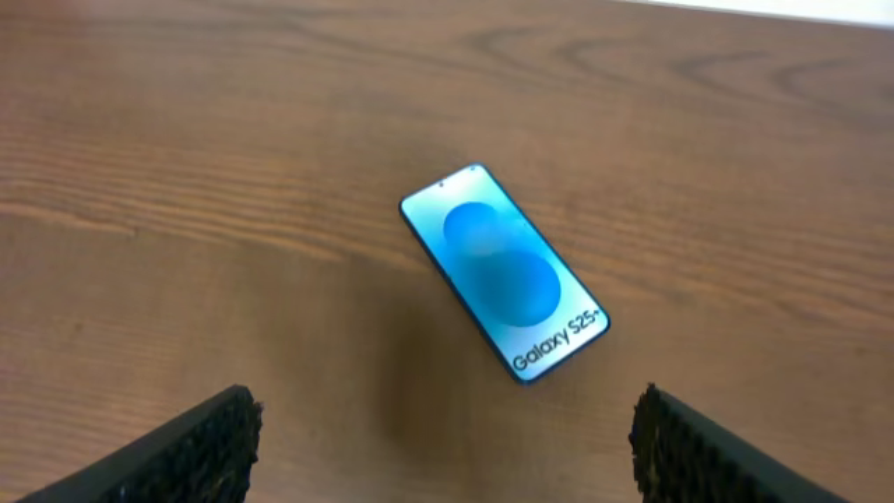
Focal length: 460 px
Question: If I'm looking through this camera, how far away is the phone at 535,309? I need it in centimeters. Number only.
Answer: 29.2

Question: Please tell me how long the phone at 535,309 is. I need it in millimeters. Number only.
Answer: 153

